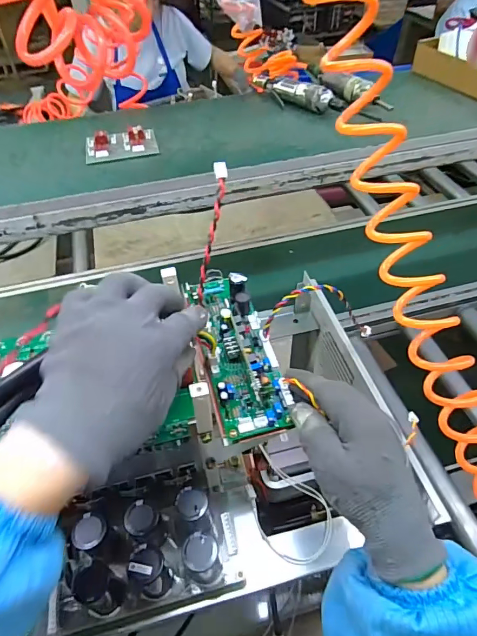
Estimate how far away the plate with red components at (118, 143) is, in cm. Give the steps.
Edge pixels: (85, 149), (156, 139)
Actual size across the view ≈ 12.1 cm
Size in the image = √((156 − 85)² + (149 − 139)²) = 72 px
Focal length ≈ 420 px
Distance from the camera = focal length × actual size ÷ size in the image = 420 × 12.1 ÷ 72 = 70.6 cm
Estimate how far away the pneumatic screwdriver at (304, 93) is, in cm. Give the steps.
Edge pixels: (253, 85), (343, 103)
Actual size across the view ≈ 17.5 cm
Size in the image = √((343 − 253)² + (103 − 85)²) = 92 px
Distance from the camera = focal length × actual size ÷ size in the image = 420 × 17.5 ÷ 92 = 79.9 cm
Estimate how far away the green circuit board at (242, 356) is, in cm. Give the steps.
Edge pixels: (218, 270), (261, 435)
Actual size across the view ≈ 15.1 cm
Size in the image = √((261 − 218)² + (435 − 270)²) = 171 px
Distance from the camera = focal length × actual size ÷ size in the image = 420 × 15.1 ÷ 171 = 37.1 cm
